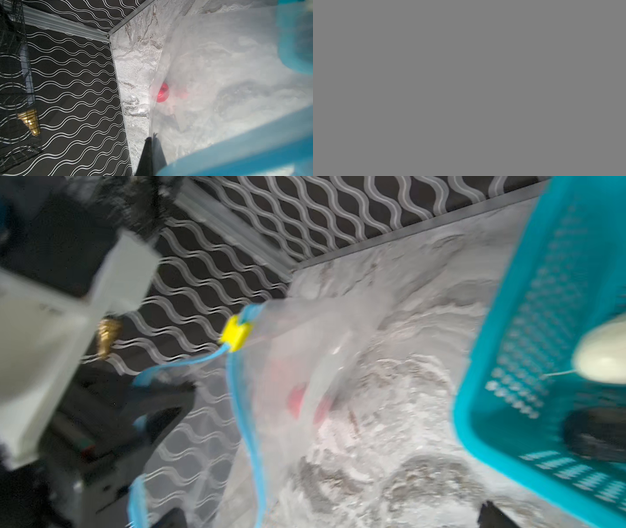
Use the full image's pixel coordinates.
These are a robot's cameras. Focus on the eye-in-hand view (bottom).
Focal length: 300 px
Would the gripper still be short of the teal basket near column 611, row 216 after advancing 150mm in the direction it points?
Yep
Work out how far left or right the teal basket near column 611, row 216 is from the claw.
Best guess: 24.9cm right.
